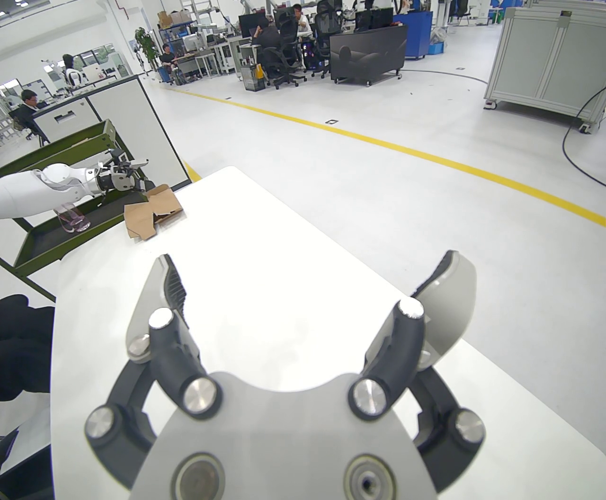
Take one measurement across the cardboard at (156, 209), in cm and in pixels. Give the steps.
Actual size ≈ 15.2 cm
Edge pixels: (126, 227), (176, 198)
Apparent size = sqrt((176 - 126)^2 + (227 - 198)^2) = 58 px
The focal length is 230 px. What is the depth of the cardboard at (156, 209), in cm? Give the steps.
Depth = focal length * actual size / apparent size = 230 * 15.2 / 58 = 60.3 cm
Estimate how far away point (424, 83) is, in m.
2.989
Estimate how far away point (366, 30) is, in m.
2.903
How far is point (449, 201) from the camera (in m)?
1.379
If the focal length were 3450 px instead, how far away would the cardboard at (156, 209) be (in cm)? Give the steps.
Depth = focal length * actual size / apparent size = 3450 * 15.2 / 58 = 904.1 cm
